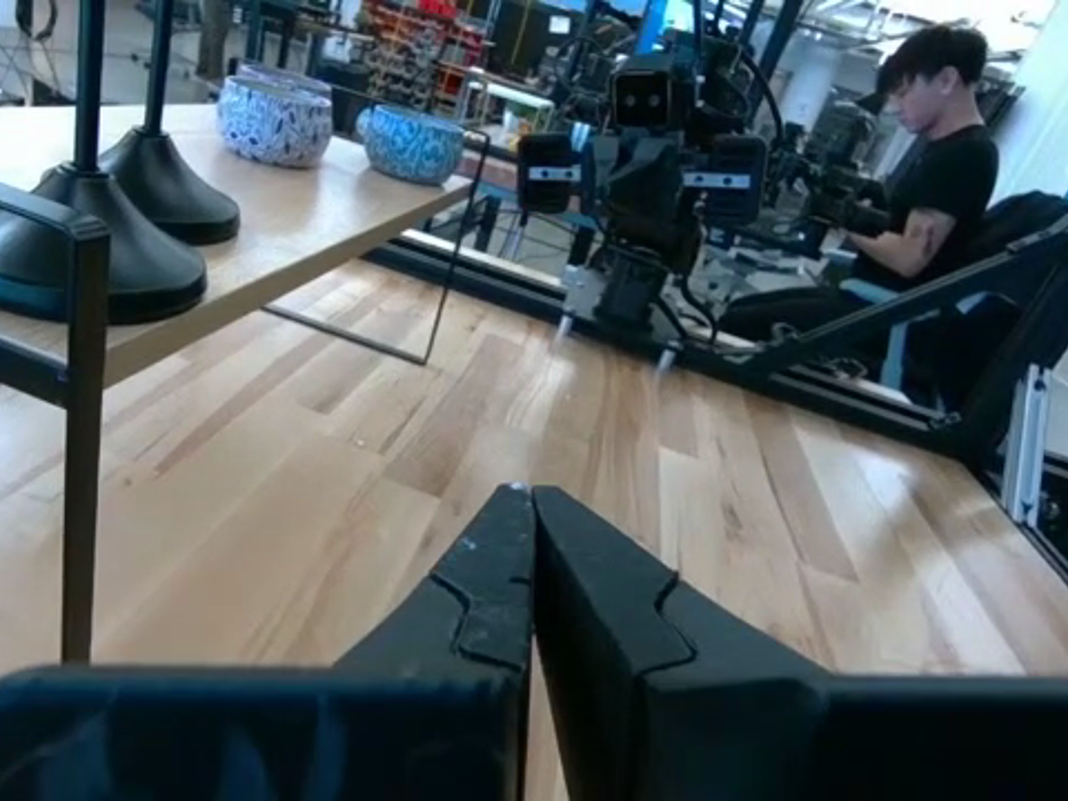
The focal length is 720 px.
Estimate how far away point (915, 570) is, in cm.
50.0
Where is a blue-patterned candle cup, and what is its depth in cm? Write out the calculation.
Position in the image: (274, 121)
Edge pixels: (219, 110), (331, 138)
Apparent size = √((331 - 219)² + (138 - 110)²) = 115 px
True size ≈ 6.1 cm
Distance = focal length × true size / apparent size = 720 × 6.1 / 115 = 38.2 cm
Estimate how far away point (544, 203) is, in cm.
59.9
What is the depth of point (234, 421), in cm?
43.8
